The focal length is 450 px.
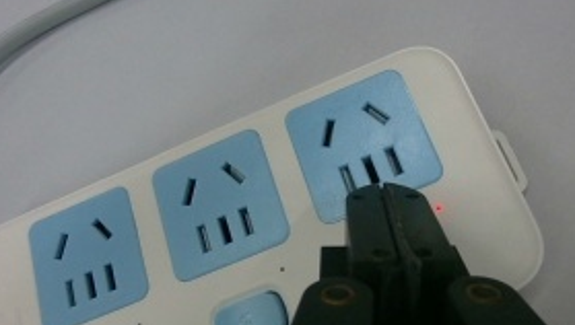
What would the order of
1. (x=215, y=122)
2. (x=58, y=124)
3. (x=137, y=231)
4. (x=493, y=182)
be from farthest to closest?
(x=58, y=124) > (x=215, y=122) > (x=137, y=231) > (x=493, y=182)

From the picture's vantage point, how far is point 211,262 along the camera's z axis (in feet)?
0.397

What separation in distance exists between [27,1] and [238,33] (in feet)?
0.348

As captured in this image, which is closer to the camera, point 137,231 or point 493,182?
point 493,182

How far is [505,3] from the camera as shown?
150 millimetres

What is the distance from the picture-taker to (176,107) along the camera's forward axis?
0.178 m

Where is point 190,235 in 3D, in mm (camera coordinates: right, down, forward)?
(-26, 20, 125)

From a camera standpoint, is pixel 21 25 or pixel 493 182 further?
pixel 21 25

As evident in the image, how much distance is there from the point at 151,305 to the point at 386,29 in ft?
0.389

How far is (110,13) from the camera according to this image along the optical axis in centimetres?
20.3

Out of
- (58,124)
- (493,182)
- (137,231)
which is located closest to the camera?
(493,182)

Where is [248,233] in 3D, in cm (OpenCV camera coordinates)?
(-1.0, 1.9, 12.0)

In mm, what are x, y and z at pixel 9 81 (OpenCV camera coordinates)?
(-117, -34, 208)

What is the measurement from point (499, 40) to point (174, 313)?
0.133 meters

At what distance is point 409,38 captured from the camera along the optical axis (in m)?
0.157

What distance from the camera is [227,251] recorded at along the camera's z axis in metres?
0.120

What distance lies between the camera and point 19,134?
19.7 centimetres

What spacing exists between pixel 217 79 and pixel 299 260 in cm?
8.9

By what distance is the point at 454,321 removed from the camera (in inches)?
2.58

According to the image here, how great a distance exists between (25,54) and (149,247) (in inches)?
5.11

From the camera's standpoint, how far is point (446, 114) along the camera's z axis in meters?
0.114

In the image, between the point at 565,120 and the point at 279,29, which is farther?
the point at 279,29
